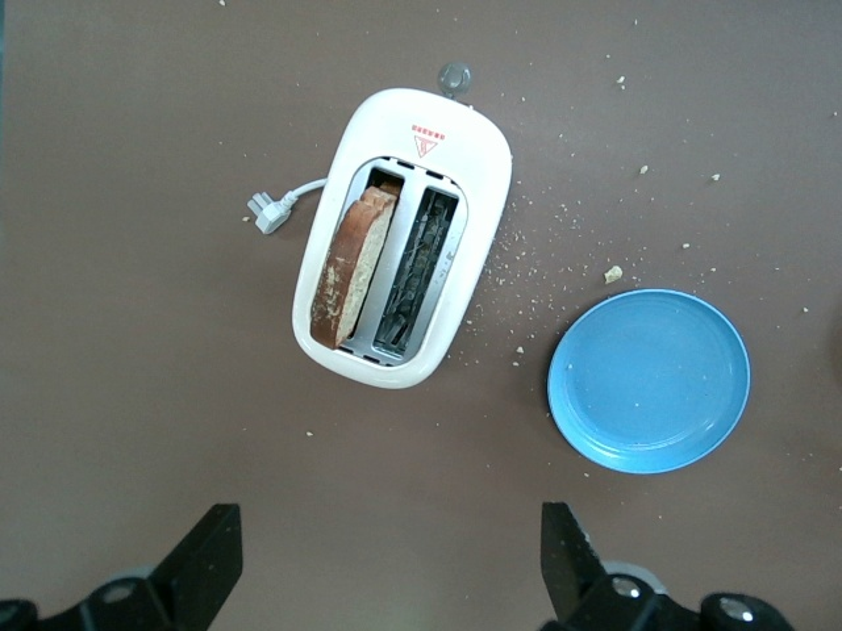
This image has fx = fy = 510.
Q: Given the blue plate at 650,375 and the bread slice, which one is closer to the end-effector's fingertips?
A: The bread slice.
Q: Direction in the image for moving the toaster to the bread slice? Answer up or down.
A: Down.
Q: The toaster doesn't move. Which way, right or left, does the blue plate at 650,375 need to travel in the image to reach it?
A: Left.
